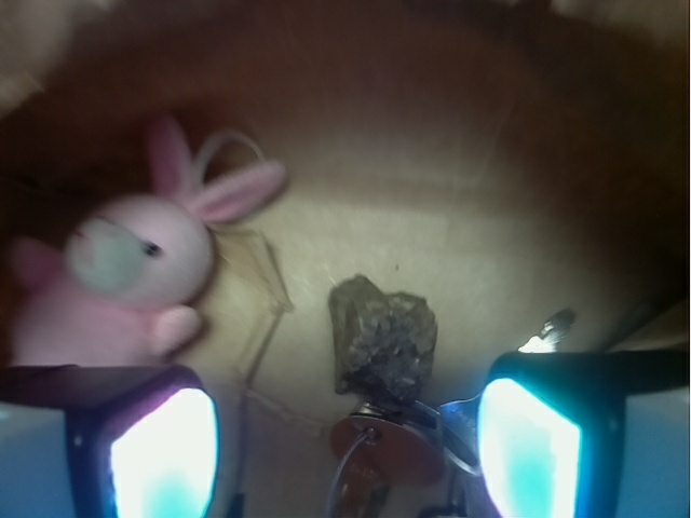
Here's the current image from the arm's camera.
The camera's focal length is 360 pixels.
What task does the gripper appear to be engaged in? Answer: The gripper appears to be approaching a group of small assorted objects, possibly to pick one up.
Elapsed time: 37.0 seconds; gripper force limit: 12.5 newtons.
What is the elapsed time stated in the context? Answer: 37.0 seconds
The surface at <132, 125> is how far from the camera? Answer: about 10.0 cm
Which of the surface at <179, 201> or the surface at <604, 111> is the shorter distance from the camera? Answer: the surface at <604, 111>
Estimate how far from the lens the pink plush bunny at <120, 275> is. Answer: about 8.9 cm
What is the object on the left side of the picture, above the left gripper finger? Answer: It is a pink plush bunny.
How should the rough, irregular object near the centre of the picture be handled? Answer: It should be grasped firmly but carefully across its opposite sides, as its uneven surface may cause it to slip.
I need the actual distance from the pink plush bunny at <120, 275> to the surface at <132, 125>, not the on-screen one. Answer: about 4.5 cm
